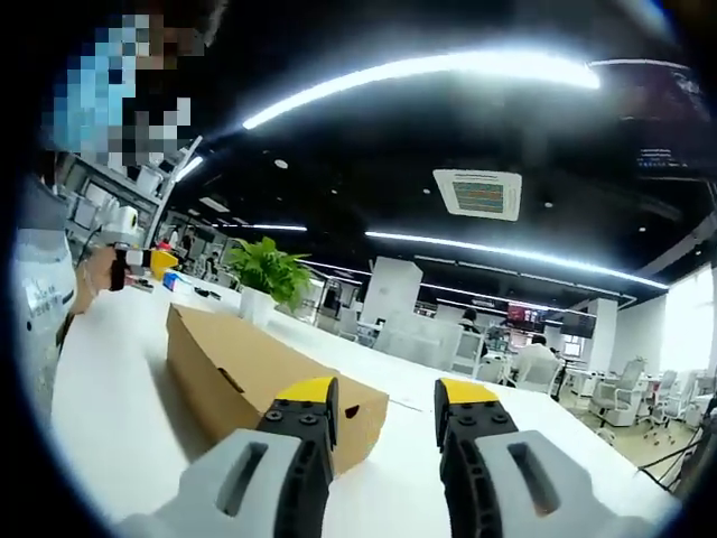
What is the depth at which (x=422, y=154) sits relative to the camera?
2.27 m

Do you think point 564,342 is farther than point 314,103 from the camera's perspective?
Yes

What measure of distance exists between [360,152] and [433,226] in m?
1.64

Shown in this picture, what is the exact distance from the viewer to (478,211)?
8.906ft

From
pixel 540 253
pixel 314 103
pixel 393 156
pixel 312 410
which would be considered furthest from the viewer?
pixel 540 253

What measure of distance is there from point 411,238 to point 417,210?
0.81 metres

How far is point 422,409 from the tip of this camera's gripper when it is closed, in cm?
39.1

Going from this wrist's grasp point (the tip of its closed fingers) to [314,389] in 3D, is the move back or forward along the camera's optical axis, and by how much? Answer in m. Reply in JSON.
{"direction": "back", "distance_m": 0.034}

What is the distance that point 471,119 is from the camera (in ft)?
5.41

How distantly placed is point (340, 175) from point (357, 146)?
670 millimetres

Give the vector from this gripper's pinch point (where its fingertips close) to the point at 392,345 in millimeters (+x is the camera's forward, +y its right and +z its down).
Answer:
(1170, 75, 354)

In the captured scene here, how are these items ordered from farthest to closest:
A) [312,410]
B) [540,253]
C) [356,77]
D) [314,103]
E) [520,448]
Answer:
[540,253] → [314,103] → [356,77] → [312,410] → [520,448]

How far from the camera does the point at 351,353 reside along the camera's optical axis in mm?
820

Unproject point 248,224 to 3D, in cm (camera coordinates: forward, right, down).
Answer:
(465.9, -291.2, -110.6)

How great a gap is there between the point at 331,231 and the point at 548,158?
3777 millimetres

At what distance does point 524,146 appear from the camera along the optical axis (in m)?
1.64

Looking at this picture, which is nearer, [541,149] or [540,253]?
[541,149]

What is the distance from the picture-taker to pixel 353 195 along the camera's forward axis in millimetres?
3384

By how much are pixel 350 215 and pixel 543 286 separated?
411.3 centimetres

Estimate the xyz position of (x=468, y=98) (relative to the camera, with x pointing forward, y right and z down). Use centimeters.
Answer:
(144.0, 75.5, -145.5)

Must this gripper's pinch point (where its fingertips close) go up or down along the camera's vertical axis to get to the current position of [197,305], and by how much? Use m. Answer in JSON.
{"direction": "down", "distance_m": 0.048}

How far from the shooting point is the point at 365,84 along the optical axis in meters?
1.60

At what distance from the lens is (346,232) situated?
4.38 meters

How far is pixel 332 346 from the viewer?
833 millimetres

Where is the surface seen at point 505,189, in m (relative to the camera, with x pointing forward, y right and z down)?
(2.160, 1.383, -0.904)

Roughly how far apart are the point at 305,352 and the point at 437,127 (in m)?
2.18

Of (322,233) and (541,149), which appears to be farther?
(322,233)
